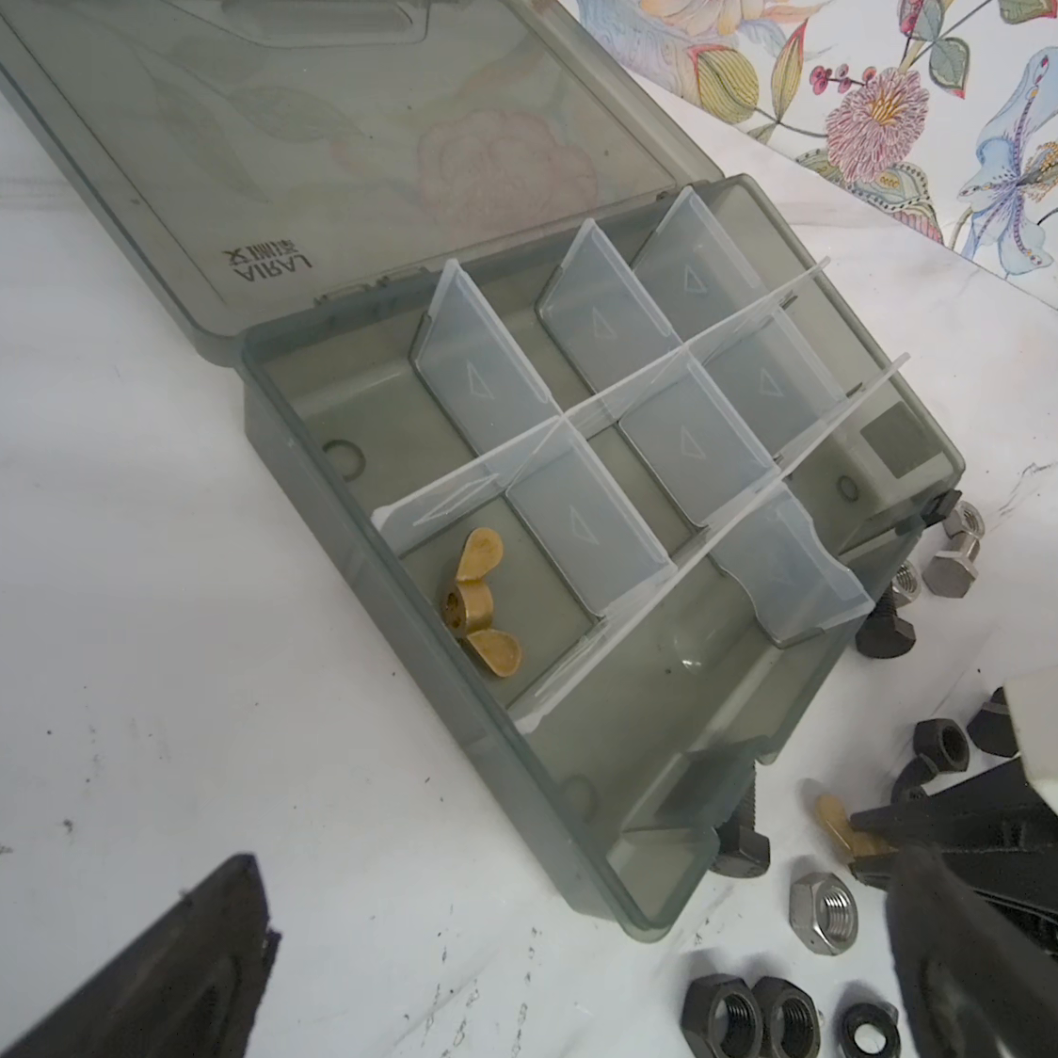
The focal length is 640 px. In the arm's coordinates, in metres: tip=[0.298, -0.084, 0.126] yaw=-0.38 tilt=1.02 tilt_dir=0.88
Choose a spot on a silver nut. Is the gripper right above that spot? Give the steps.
Silver nut: pixel (825, 912)
Where the gripper would land: (392, 888)
Offset right in the picture ≈ 0.163 m
Offset up in the picture ≈ -0.008 m
Picture right, in the arm's axes = (cos(yaw), sin(yaw)) = (cos(-0.38), sin(-0.38)) = (0.929, -0.371)
Picture up, in the arm's axes = (-sin(yaw), cos(yaw)) = (0.371, 0.929)
Move = offset right × picture right + offset up × picture up = 0.163 × (0.929, -0.371) + (-0.008) × (0.371, 0.929) = (0.148, -0.068) m
New position = tip + move = (0.298, -0.084) + (0.148, -0.068) = (0.446, -0.152) m
Length of the move = √(0.148² + (-0.068)²) = 0.163 m
Lined up (within 0.02 m)? 0.163 ≥ 0.02, so no
